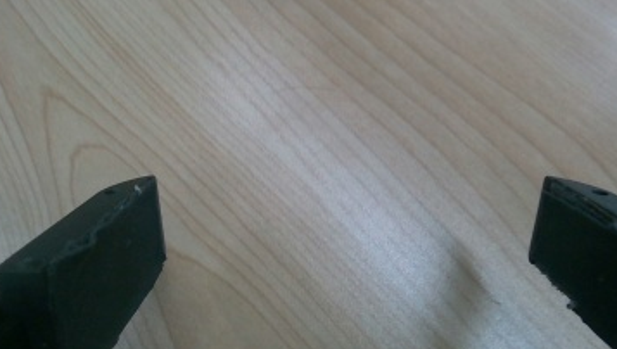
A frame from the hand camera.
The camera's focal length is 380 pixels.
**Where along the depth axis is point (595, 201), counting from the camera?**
7.2 centimetres

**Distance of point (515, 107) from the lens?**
13.8 centimetres

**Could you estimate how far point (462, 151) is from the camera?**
13.0 centimetres

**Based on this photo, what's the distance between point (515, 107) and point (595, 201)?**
7.5 centimetres

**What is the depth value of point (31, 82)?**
14.1 centimetres

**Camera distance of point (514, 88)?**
14.1 centimetres

